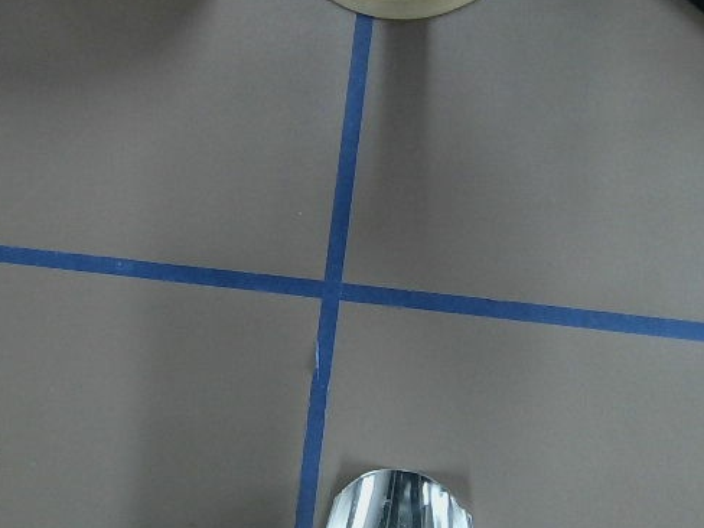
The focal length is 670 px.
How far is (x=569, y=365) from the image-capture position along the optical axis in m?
0.365

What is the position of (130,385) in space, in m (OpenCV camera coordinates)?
(-0.126, 0.069, 0.371)

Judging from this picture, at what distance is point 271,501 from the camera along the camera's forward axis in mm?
362

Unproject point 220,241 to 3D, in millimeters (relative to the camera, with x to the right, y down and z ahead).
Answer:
(-75, -13, 378)

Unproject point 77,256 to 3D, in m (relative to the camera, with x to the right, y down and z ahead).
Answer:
(-0.159, -0.005, 0.379)

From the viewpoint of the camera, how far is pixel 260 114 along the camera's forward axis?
384 millimetres

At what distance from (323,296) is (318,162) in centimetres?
7.6

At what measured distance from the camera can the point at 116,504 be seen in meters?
0.364

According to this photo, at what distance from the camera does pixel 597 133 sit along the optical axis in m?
0.378

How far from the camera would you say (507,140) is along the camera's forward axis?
37.9 centimetres

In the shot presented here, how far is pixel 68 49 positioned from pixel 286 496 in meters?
0.290

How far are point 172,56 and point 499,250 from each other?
219 millimetres

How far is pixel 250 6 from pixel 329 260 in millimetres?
156

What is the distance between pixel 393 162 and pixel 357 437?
0.508ft

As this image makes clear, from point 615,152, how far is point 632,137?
0.040 feet

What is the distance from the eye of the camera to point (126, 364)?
372 mm

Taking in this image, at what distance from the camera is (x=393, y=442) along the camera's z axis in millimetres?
363

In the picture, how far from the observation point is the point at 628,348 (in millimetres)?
365
